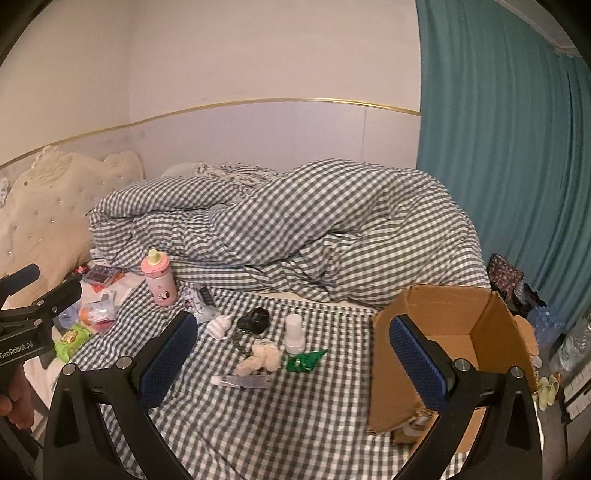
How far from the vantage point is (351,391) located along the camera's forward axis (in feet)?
1.187

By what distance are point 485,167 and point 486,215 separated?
0.376m

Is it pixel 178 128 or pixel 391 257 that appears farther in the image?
pixel 178 128

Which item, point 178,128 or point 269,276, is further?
point 178,128

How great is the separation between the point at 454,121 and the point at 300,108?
0.962 meters

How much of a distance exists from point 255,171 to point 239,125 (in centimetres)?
48.6

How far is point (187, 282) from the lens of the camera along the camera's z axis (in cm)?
63.1

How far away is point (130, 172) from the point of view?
1.370m

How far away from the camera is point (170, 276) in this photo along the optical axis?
561 mm

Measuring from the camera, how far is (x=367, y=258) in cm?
51.4

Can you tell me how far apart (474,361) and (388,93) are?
1304mm

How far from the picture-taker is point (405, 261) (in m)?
0.497

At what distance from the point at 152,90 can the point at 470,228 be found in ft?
6.722

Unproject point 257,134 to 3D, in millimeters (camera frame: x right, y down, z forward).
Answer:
(-227, -638, 1280)

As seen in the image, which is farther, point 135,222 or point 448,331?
point 135,222

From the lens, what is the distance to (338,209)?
52.0 centimetres

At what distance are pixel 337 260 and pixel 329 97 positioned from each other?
103.6 cm

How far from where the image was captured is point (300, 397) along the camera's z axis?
1.164 ft

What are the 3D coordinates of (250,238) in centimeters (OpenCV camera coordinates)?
(-11.2, -0.4, 57.1)

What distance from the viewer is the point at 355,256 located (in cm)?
52.3

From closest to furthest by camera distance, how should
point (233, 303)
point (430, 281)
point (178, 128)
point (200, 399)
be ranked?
point (200, 399) < point (430, 281) < point (233, 303) < point (178, 128)

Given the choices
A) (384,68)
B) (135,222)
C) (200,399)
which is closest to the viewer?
(200,399)

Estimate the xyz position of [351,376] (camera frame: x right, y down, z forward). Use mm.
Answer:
(112, 271, 394)
